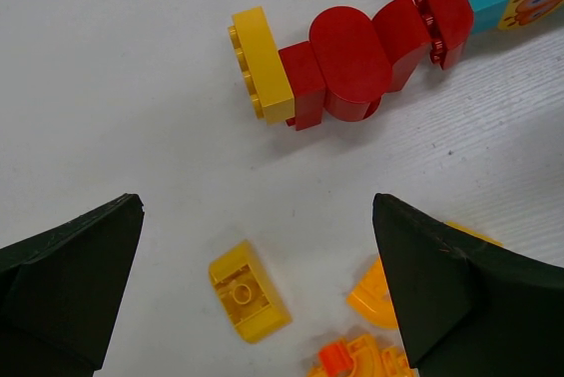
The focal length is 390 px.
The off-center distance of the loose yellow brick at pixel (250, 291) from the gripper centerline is 0.7cm to the left.
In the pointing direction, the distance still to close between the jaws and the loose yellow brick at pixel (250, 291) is 1.2cm.
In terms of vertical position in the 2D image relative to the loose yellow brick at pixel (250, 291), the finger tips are further up.
